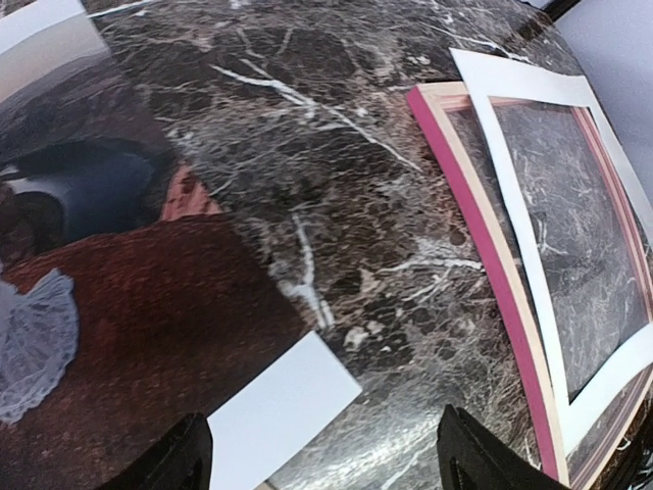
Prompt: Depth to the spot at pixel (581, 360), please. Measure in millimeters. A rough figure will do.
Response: ~277 millimetres.

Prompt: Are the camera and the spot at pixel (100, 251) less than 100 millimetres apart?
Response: Nope.

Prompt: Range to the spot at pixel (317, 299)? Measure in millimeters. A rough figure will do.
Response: ~204 millimetres.

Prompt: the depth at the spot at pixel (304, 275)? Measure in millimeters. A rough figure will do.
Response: ~205 millimetres.

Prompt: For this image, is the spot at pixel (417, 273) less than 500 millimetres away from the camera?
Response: Yep.

